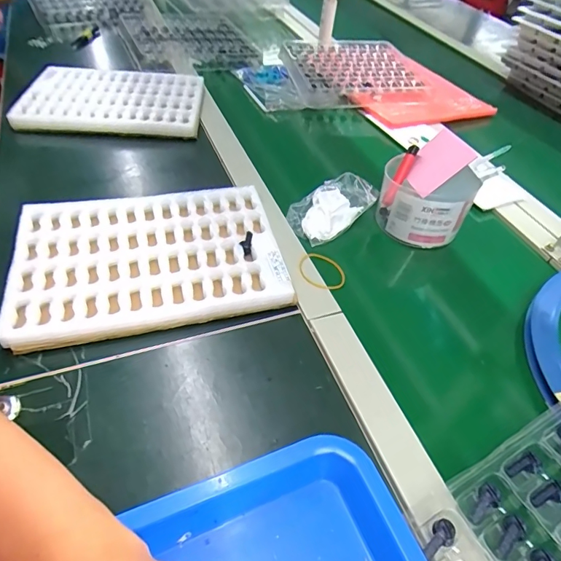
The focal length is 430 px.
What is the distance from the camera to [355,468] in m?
0.320

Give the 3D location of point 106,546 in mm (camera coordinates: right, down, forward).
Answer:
(-92, 140, 229)

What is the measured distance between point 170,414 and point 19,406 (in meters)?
0.124

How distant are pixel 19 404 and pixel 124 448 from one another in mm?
100

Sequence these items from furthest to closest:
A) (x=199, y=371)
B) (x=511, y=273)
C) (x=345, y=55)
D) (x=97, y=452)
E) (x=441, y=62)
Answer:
1. (x=441, y=62)
2. (x=345, y=55)
3. (x=511, y=273)
4. (x=199, y=371)
5. (x=97, y=452)

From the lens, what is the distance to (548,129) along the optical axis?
0.895 meters

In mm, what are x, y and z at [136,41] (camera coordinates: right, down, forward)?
(-281, -468, 846)

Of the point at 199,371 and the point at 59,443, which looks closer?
the point at 59,443

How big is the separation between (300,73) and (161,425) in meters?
0.698

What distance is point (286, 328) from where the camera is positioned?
1.439 ft

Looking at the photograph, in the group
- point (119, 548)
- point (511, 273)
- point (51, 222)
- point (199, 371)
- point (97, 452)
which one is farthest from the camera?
point (511, 273)

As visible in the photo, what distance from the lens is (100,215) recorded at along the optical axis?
0.493 meters

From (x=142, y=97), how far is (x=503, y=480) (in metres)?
0.693

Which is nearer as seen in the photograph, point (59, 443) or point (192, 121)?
point (59, 443)

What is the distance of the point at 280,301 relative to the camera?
44.4 cm

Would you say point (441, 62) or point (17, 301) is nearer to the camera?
point (17, 301)

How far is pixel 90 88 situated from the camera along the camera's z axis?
2.282 feet

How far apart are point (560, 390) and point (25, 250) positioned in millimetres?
542

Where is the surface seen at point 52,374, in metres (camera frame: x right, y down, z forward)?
(-0.199, 0.082, 0.379)

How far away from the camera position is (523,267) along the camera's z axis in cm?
65.1

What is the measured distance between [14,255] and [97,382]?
0.548ft

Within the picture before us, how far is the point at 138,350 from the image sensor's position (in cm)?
40.5

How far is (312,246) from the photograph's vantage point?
530 mm
